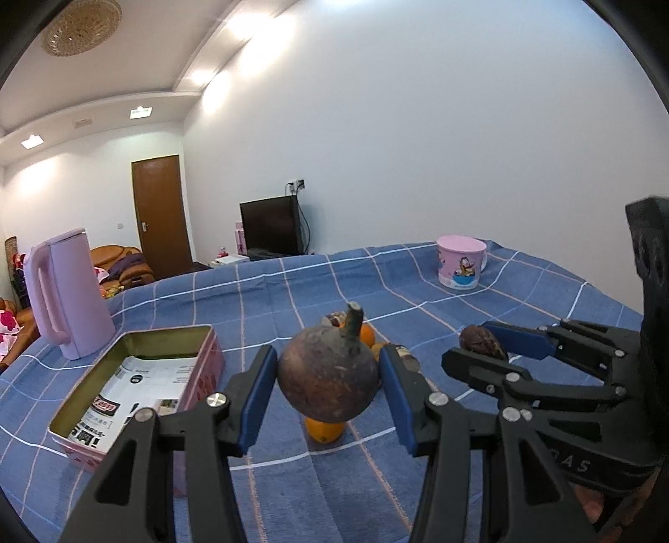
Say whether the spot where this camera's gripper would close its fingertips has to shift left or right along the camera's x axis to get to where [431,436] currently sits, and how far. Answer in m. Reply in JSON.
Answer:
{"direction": "right", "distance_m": 0.032}

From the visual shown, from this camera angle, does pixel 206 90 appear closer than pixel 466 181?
No

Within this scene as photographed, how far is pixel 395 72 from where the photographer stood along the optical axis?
95.8 cm

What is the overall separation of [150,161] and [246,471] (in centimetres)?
466.2

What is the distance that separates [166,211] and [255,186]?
8.122 ft

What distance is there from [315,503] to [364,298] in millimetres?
350

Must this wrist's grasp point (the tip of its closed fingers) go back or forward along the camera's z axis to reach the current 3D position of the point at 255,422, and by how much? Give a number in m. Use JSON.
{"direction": "back", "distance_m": 0.053}

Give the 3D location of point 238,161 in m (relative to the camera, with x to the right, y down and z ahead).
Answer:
(-0.896, -1.254, 2.252)

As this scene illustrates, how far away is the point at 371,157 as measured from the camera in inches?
50.04

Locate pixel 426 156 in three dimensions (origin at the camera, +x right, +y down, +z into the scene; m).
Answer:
(0.475, -0.619, 1.050)

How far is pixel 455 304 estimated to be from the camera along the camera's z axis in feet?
1.244

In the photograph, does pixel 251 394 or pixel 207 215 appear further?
pixel 207 215

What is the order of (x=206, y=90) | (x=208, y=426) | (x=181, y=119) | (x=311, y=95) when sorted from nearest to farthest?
(x=208, y=426), (x=311, y=95), (x=206, y=90), (x=181, y=119)

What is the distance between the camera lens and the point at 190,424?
2.42 inches

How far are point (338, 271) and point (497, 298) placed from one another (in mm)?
307

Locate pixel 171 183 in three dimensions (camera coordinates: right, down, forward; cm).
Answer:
(-262.8, -172.6, 348.6)

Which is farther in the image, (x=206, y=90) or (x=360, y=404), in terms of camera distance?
(x=206, y=90)

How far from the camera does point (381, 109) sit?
1114 millimetres

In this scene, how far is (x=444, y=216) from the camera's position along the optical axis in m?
1.090

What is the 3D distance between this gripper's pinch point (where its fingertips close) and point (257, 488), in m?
0.118

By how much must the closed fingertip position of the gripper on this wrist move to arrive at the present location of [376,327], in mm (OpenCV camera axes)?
(67, 23, 215)

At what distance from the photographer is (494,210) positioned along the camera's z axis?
0.898 m

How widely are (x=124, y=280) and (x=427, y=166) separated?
3262 millimetres

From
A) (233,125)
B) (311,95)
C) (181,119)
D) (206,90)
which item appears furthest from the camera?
(181,119)

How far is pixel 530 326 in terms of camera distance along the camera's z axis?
279 mm

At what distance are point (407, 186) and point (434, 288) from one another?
0.915m

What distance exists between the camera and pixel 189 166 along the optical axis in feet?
10.978
